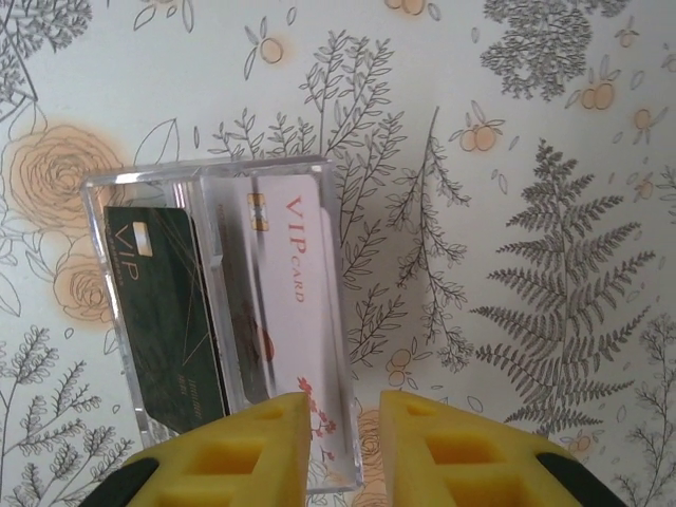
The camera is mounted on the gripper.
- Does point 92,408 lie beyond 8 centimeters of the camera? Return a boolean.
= True
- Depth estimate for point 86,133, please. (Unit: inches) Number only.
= 5.8
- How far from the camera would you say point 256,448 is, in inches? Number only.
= 2.8
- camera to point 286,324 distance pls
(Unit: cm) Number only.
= 12.4
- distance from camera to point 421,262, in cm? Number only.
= 18.4
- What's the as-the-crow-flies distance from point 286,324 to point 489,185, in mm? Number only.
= 112
